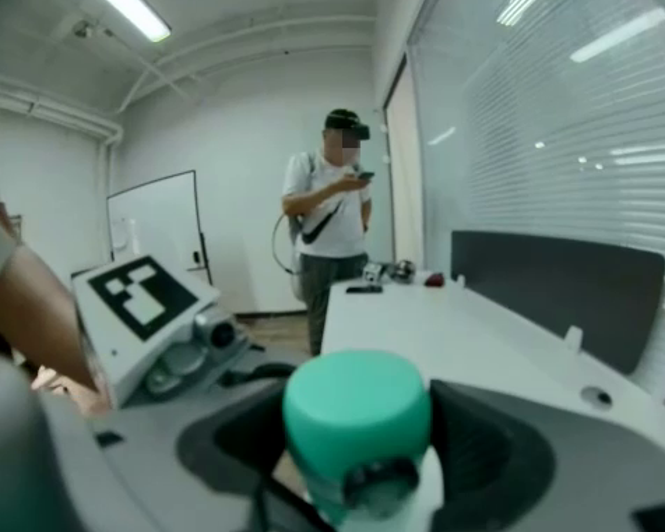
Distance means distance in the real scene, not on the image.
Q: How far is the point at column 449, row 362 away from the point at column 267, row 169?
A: Around 2.65 meters
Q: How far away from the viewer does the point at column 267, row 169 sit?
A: Around 2.40 meters
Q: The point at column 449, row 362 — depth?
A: Around 0.38 meters
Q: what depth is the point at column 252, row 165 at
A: Around 2.40 meters
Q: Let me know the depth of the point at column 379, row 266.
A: Around 1.04 meters
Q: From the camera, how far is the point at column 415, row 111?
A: Around 1.14 meters
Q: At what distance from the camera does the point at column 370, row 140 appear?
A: Around 2.11 meters
